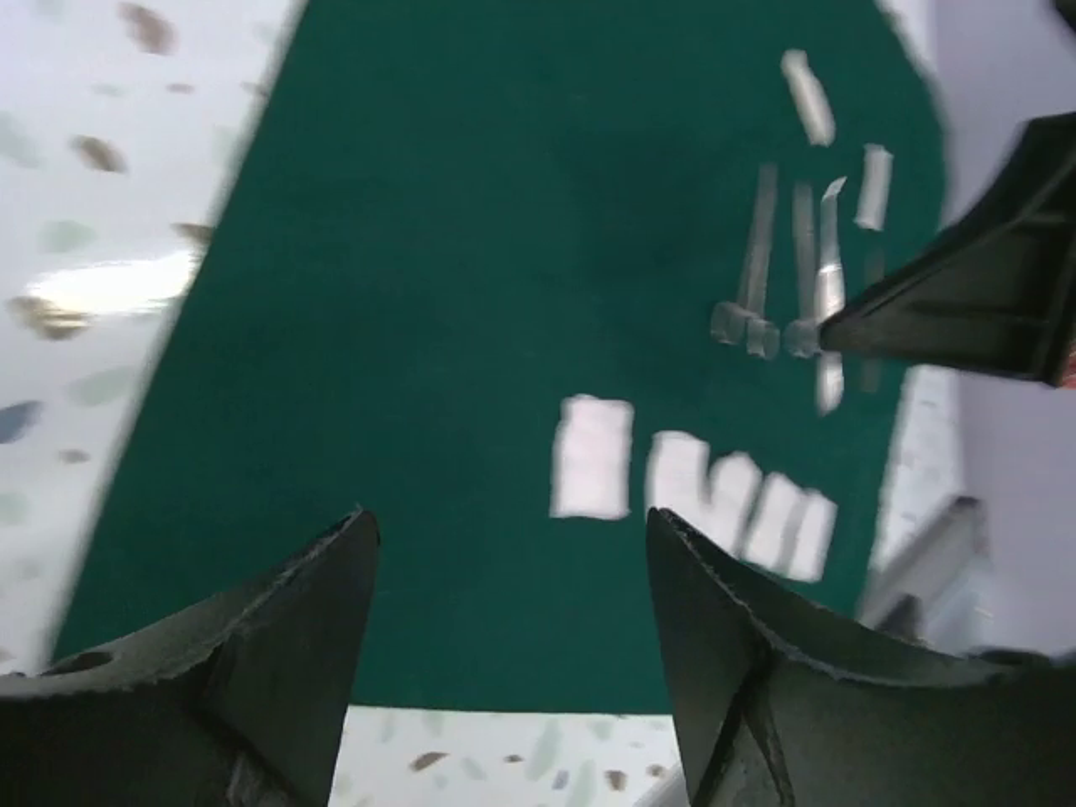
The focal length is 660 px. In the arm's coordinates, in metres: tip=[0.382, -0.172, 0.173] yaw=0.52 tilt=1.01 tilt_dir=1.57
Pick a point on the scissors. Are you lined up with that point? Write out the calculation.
Scissors: at (801, 335)
Going straight down, the gripper lands at: (285, 460)
Error right in the image ≈ 0.385 m
Error up in the image ≈ 0.077 m
Image right, in the arm's axes = (cos(yaw), sin(yaw)) = (cos(0.52), sin(0.52)) = (0.868, 0.497)
Image up, in the arm's axes = (-sin(yaw), cos(yaw)) = (-0.497, 0.868)
Move = error right × image right + error up × image up = 0.385 × (0.868, 0.497) + 0.077 × (-0.497, 0.868) = (0.296, 0.258) m
Goal = tip + move = (0.382, -0.172) + (0.296, 0.258) = (0.678, 0.086) m
Distance to move = √(0.296² + 0.258²) = 0.393 m
Lined up (within 0.02 m)? 0.393 ≥ 0.02, so no
